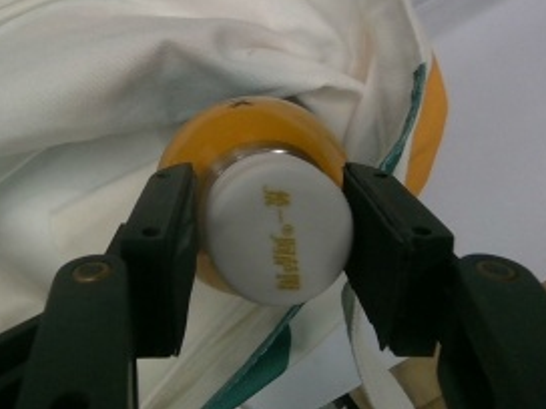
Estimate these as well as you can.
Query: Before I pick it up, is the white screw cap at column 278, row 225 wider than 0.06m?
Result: No
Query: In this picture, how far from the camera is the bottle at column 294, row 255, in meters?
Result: 0.089m
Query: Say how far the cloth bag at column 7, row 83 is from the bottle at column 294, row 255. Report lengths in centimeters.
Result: 12.0cm
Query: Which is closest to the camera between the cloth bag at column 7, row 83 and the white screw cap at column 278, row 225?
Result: The white screw cap
